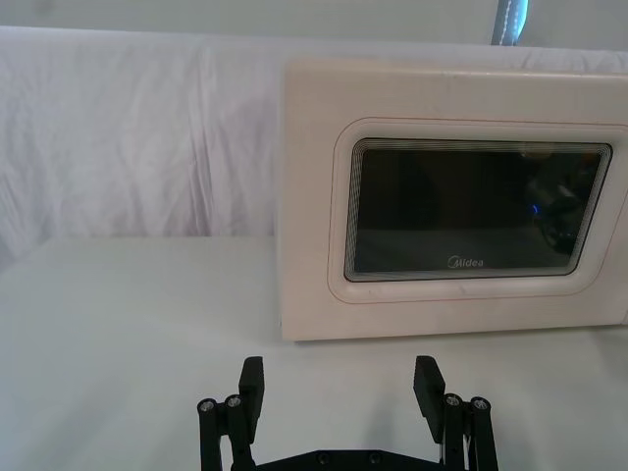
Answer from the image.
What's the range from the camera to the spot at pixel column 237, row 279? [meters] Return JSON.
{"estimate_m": 0.498}

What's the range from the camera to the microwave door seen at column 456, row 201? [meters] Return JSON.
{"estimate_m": 0.328}

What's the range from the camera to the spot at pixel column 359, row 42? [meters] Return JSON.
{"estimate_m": 0.614}

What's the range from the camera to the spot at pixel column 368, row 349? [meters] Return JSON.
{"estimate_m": 0.370}

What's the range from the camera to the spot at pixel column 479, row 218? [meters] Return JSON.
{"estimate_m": 0.338}

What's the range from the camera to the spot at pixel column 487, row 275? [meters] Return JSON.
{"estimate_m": 0.362}

